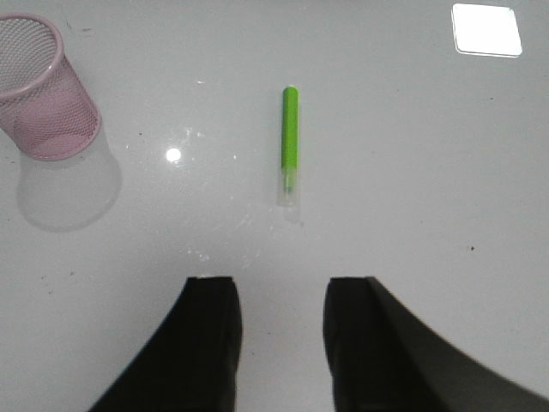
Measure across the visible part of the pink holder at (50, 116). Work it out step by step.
Real size: about 12.3 cm
Edges: (50, 22), (50, 160)
Size in the image = 160 - 22 = 138 px
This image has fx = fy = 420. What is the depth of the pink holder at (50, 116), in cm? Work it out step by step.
Distance from the camera = focal length * real size / size in the image = 420 * 12.3 / 138 = 37.4 cm
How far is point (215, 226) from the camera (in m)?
0.377
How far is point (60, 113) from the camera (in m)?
0.361
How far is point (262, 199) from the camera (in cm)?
38.9
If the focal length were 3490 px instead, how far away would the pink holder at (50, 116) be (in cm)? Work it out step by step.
Distance from the camera = focal length * real size / size in the image = 3490 * 12.3 / 138 = 311.1 cm
